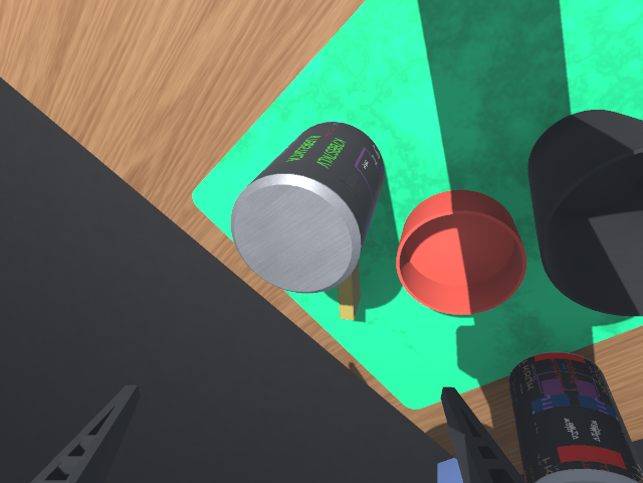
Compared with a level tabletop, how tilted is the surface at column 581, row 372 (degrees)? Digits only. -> 90
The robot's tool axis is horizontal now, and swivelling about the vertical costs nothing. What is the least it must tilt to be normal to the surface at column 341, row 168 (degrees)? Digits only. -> 0
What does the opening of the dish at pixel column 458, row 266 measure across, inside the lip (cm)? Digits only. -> 8.1
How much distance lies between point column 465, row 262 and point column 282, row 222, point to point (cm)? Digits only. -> 17.0
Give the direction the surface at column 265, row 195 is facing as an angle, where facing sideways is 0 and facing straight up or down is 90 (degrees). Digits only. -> 90
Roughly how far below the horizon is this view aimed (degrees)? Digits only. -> 56
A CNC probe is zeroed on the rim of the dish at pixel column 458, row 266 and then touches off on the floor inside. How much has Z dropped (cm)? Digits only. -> 3.2
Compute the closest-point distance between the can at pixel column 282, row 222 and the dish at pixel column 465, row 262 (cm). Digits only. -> 2.8
